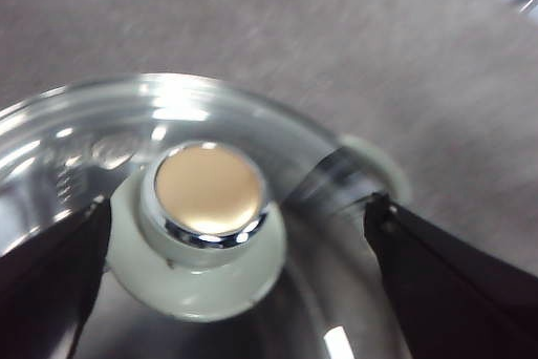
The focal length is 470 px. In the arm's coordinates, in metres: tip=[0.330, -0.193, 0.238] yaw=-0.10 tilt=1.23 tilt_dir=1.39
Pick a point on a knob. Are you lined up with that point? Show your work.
Knob: pixel (207, 210)
Where the gripper would land, going straight down: (208, 304)
Error right in the picture ~ -0.006 m
Error up in the picture ~ 0.020 m
Picture right, in the arm's axes = (cos(yaw), sin(yaw)) = (cos(-0.10), sin(-0.10)) = (0.995, -0.100)
Picture up, in the arm's axes = (-sin(yaw), cos(yaw)) = (0.100, 0.995)
Move = error right * picture right + error up * picture up = -0.006 * (0.995, -0.100) + 0.020 * (0.100, 0.995) = (-0.004, 0.021) m
New position = tip + move = (0.330, -0.193) + (-0.004, 0.021) = (0.326, -0.172) m
Length of the move = sqrt((-0.004)**2 + 0.021**2) = 0.021 m
Lined up (within 0.02 m)? 0.021 >= 0.02, so no
